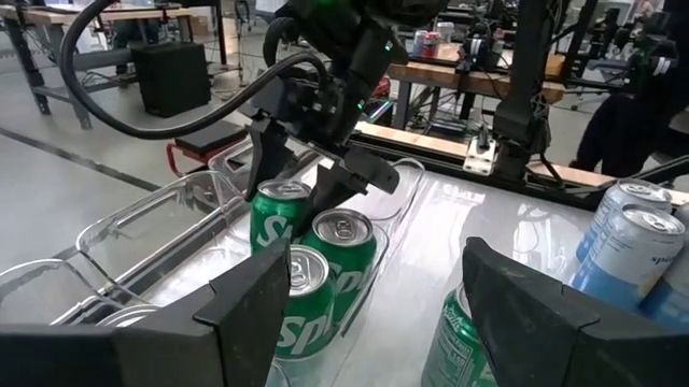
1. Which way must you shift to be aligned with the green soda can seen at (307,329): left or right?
left
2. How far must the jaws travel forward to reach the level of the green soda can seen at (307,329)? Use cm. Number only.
10.8
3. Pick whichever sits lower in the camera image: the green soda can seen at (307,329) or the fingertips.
the green soda can seen at (307,329)
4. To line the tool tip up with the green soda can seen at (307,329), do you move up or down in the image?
down
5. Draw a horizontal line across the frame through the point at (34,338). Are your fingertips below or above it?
above
